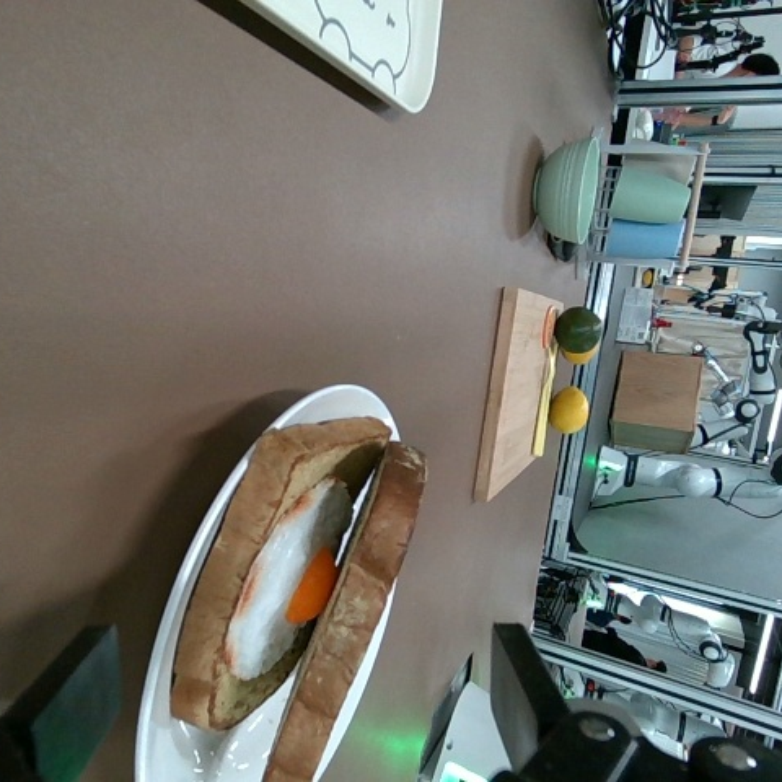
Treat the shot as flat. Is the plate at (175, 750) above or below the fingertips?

below

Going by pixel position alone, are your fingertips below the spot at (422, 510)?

yes

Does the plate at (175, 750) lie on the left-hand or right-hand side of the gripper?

left

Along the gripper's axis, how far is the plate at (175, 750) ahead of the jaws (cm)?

7.3

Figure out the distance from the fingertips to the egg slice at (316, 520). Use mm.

92

